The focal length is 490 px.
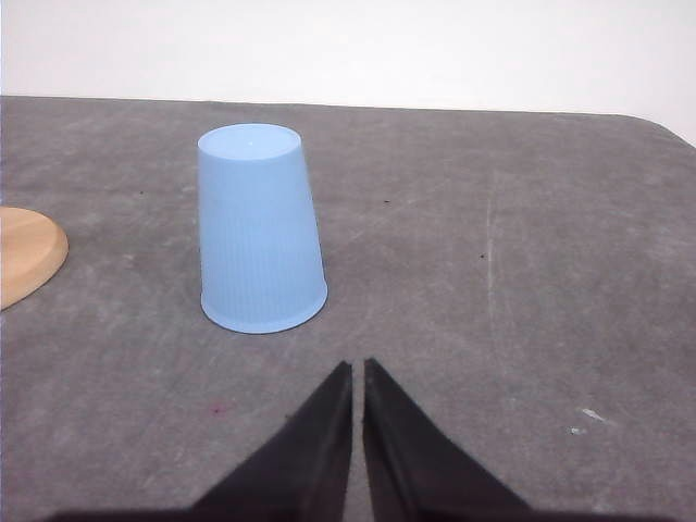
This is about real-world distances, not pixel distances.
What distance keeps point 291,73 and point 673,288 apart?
20.63 inches

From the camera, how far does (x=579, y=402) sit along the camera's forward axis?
26.2 centimetres

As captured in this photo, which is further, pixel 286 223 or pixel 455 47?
pixel 455 47

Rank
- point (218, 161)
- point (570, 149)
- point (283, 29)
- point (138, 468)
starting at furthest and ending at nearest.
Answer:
point (283, 29) > point (570, 149) > point (218, 161) > point (138, 468)

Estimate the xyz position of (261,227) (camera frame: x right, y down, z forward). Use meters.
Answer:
(-0.052, -0.017, 0.269)

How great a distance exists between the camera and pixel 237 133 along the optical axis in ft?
0.933

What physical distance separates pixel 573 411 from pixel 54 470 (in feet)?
0.825

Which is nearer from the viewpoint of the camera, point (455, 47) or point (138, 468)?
point (138, 468)

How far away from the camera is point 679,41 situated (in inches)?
25.18

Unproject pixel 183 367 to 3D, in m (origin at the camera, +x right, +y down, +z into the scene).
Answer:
(-0.097, 0.060, 0.275)

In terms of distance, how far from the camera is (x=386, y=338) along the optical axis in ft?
0.982

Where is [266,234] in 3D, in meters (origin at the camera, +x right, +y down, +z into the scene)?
(-0.050, -0.014, 0.272)

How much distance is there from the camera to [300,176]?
27.8 centimetres

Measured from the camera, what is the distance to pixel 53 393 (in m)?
0.257

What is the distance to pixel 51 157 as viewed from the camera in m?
0.512

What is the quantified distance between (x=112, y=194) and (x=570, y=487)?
16.59 inches

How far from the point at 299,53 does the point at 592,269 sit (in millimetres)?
474

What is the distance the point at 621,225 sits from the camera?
0.426 m

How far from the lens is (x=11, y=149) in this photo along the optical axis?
0.525 m

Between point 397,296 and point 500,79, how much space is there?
0.463 m

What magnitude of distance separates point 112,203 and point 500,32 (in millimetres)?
512

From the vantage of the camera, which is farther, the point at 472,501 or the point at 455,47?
the point at 455,47

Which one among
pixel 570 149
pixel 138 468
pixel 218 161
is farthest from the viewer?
pixel 570 149
